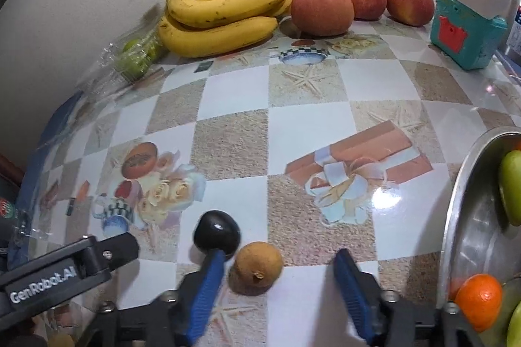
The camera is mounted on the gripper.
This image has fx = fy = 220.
Operator: Let's figure out how wide the small brown round fruit at 259,261 is.
Robot: 2.6 cm
Operator: Estimate the distance that separates the small brown round fruit at 259,261 and the dark fruit at 216,231.
Robot: 3.1 cm
